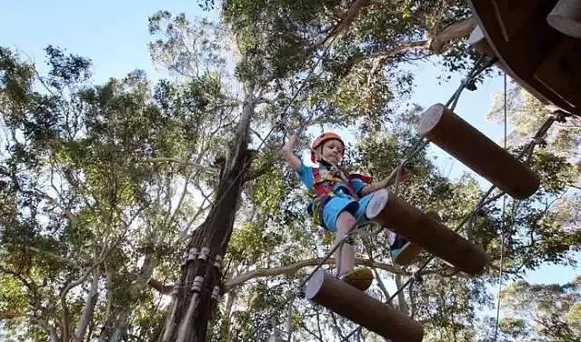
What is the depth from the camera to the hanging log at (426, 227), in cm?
211.9
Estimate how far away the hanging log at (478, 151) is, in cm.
200.6
